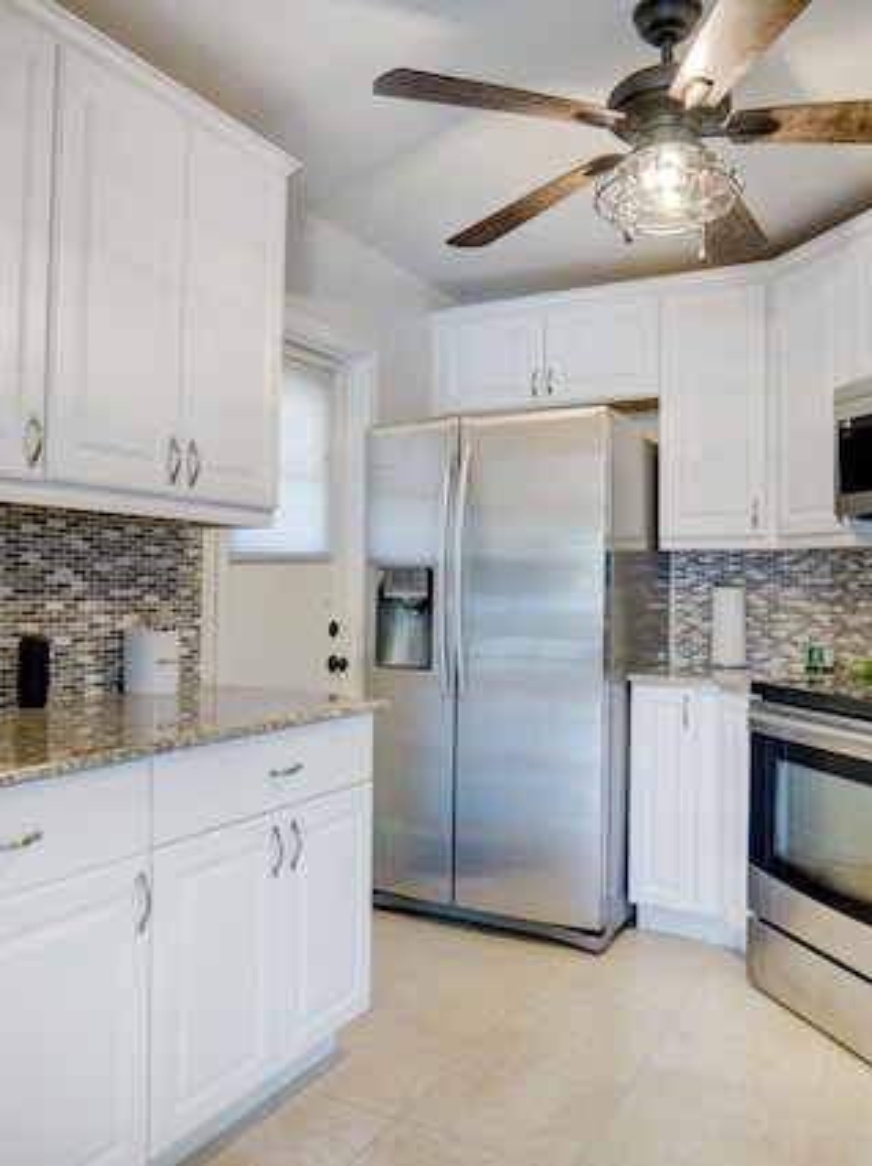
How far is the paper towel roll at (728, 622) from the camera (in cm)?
329.1
